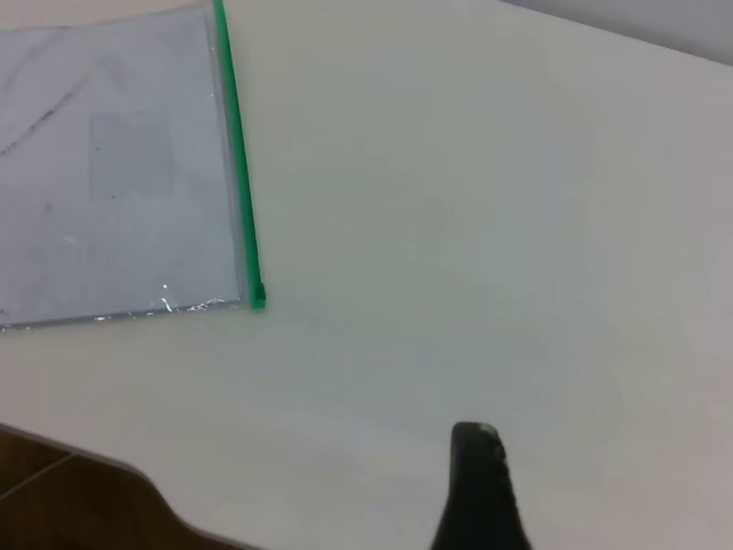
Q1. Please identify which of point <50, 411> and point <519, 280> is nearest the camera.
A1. point <50, 411>

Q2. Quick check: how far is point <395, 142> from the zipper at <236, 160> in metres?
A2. 0.141 meters

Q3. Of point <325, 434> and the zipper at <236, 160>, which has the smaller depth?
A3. point <325, 434>

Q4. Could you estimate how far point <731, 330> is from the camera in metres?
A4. 0.554 meters

